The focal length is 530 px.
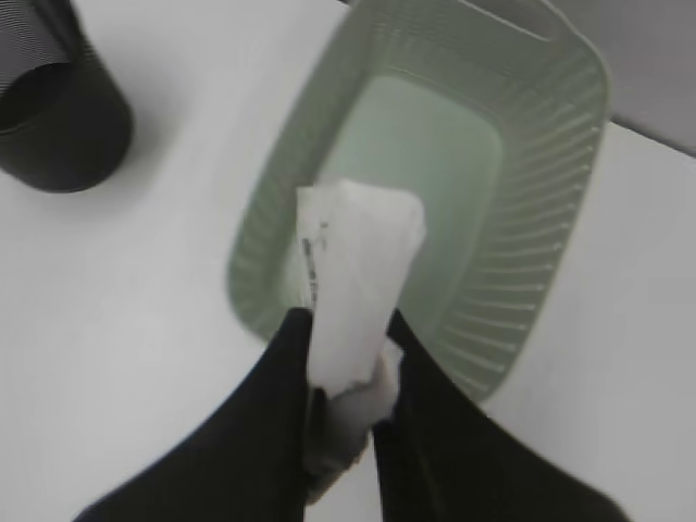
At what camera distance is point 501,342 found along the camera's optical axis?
0.26 meters

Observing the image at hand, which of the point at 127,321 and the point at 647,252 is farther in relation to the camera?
the point at 647,252

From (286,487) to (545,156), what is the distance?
0.28 m

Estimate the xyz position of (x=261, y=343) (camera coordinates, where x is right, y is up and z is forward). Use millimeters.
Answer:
(-52, -60, 312)

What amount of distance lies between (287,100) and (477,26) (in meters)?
0.12

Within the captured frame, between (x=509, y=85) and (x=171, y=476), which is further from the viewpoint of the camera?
(x=509, y=85)

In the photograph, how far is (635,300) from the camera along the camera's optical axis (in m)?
0.34

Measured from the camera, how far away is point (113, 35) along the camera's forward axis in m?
0.33

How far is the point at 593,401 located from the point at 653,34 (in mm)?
218

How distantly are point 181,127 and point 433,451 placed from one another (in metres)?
0.29

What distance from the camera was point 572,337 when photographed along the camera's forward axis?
334 mm

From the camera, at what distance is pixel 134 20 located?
0.33 metres

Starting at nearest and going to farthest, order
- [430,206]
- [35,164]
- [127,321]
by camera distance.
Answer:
[35,164]
[127,321]
[430,206]

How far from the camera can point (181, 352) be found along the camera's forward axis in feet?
1.01

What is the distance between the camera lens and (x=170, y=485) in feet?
0.20

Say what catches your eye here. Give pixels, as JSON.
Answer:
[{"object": "basket", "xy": [544, 250]}, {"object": "waste paper", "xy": [353, 295]}]

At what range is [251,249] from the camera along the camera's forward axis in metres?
0.29

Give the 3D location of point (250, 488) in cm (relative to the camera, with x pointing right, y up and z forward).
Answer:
(-1.1, -2.8, 6.0)
